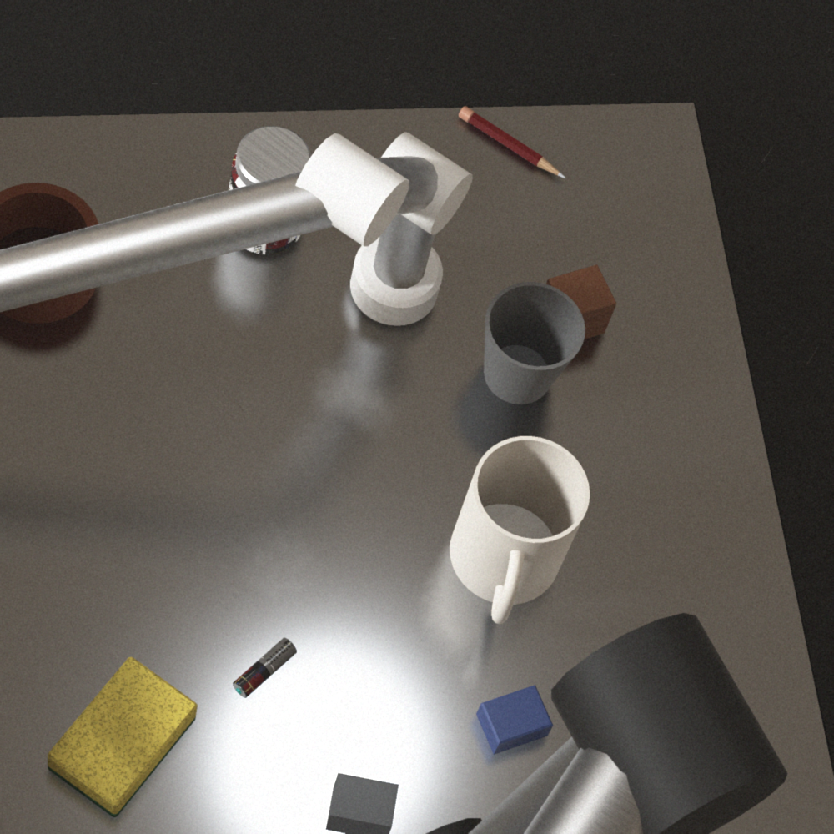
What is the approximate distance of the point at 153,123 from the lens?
184.9cm

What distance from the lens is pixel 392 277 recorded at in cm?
175.6

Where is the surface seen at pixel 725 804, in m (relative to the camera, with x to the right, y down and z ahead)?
(0.157, 0.198, 1.195)

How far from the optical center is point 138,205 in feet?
5.94

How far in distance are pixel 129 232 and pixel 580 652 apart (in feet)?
1.48

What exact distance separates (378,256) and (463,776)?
39.4 cm

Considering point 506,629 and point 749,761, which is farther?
point 506,629

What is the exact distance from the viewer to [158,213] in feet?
5.02

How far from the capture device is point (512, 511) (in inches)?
68.05

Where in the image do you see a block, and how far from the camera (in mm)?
(514, 719), 1631 mm

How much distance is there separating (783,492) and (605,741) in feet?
4.42

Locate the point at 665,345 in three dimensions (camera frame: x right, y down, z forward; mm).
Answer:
(193, -55, 1818)

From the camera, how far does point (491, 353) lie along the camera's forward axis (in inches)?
67.83

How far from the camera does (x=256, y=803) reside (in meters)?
1.60

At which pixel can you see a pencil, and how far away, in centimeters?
(507, 140), 187.5 centimeters

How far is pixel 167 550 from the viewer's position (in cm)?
168.1

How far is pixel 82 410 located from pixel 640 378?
16.79 inches

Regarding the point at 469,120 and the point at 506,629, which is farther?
the point at 469,120

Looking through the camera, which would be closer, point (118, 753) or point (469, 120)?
point (118, 753)
